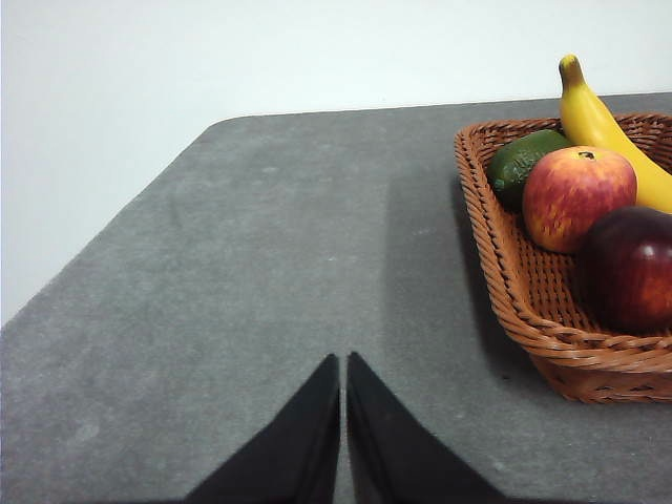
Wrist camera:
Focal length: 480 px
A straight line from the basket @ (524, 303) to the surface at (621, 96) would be 58.8 cm long.
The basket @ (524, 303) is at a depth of 22.3 cm.
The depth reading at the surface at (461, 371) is 27.1 cm.
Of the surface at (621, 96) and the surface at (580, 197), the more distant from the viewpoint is the surface at (621, 96).
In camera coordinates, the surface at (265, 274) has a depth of 36.9 cm.
